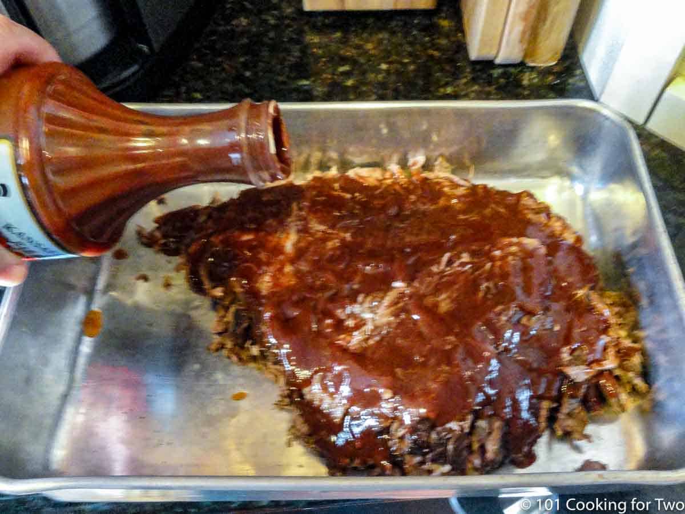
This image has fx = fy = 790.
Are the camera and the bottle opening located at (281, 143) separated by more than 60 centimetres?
Nope.
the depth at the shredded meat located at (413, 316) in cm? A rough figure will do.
~41 centimetres.
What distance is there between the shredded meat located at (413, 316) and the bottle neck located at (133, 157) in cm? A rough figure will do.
~16 centimetres.
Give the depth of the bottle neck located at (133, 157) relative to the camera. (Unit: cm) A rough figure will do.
~37 centimetres.
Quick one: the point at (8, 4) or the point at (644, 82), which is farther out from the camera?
The point at (644, 82).
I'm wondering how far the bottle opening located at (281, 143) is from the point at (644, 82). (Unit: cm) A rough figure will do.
~24 centimetres.
